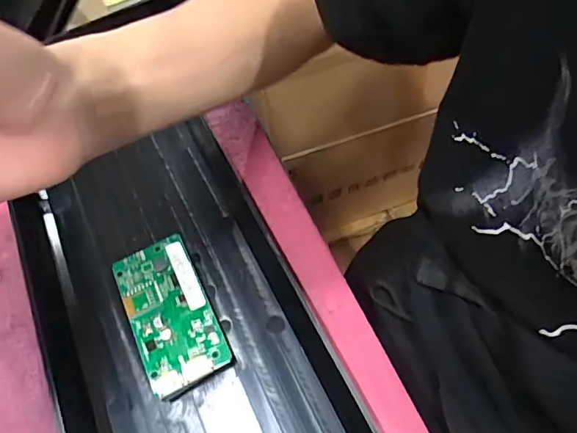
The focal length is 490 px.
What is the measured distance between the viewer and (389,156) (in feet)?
2.53

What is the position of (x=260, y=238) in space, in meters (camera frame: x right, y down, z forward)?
(-0.018, 0.014, 0.318)

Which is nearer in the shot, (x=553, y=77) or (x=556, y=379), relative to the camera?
(x=553, y=77)

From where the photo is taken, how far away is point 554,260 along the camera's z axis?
32.8 cm

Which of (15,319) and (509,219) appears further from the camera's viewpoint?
(509,219)

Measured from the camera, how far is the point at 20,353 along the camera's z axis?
305mm

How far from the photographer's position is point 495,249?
38.5 centimetres

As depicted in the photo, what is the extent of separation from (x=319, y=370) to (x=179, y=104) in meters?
0.17

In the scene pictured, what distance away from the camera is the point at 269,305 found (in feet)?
0.97

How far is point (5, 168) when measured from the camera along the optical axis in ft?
0.67

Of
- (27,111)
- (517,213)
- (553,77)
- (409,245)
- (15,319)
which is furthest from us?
(409,245)

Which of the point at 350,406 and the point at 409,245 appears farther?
the point at 409,245

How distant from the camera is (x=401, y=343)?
46.7 centimetres

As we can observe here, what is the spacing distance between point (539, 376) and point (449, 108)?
22.1cm

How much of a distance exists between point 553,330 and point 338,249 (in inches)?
22.92

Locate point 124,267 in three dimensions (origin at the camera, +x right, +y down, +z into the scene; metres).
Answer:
(-0.106, 0.033, 0.315)

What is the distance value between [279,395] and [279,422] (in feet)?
0.04

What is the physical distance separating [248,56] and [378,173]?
53.9 cm

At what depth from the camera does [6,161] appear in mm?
201

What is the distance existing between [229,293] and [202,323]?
0.03 metres

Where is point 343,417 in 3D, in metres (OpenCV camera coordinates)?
(0.030, 0.109, 0.263)

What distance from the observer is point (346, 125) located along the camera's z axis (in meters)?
0.68

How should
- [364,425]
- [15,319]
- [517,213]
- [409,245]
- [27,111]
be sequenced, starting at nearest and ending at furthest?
[27,111], [364,425], [15,319], [517,213], [409,245]
